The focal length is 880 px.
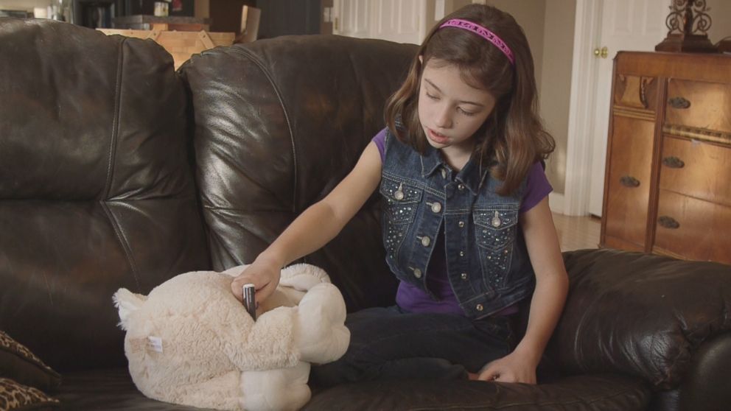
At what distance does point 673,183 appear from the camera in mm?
3771

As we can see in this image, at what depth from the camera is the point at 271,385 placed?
4.50ft

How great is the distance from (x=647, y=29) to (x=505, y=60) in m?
3.29

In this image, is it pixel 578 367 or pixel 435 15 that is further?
pixel 435 15

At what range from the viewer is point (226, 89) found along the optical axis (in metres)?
1.96

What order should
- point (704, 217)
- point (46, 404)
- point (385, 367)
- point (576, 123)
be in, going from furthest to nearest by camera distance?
point (576, 123) → point (704, 217) → point (385, 367) → point (46, 404)

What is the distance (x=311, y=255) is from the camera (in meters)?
1.95

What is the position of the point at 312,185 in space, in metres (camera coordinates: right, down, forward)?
(-0.12, -0.04, 1.98)

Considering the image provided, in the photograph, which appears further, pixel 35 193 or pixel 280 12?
pixel 280 12

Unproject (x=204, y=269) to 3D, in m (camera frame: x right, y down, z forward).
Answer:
(-0.35, 0.14, 1.88)

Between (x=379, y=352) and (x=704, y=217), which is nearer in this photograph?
(x=379, y=352)

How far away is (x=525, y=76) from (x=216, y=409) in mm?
865

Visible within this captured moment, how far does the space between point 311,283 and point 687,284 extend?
0.69 meters

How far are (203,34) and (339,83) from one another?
1988mm

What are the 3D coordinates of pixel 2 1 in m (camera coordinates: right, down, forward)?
(-2.69, -1.51, 6.50)

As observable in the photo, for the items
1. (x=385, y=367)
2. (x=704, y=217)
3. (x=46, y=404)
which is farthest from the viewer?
(x=704, y=217)

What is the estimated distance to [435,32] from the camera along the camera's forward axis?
1.76m

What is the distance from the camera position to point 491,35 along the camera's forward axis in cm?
168

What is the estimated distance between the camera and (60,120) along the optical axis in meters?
1.77

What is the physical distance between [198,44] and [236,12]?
16.5ft

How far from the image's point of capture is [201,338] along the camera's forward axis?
4.47 ft

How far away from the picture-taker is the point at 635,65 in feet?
13.1

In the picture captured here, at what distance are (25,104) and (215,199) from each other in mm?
436
